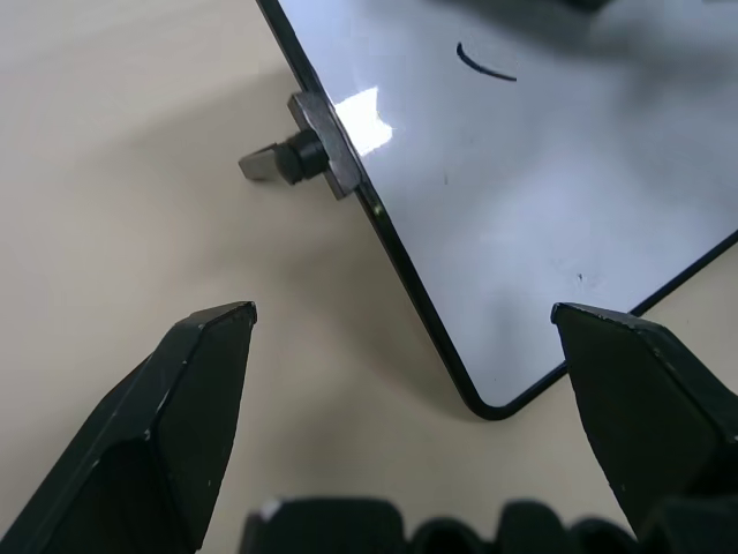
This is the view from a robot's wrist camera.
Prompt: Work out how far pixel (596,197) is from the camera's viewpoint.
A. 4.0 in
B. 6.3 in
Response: B. 6.3 in

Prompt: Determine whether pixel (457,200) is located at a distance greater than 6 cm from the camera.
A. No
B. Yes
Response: B. Yes

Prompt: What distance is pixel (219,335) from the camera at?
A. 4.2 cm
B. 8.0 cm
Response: B. 8.0 cm

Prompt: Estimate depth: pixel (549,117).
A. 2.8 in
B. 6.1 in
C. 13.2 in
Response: B. 6.1 in

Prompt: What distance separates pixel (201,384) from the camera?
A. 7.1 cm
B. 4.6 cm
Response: A. 7.1 cm

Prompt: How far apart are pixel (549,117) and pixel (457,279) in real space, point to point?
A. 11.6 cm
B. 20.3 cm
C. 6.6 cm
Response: C. 6.6 cm

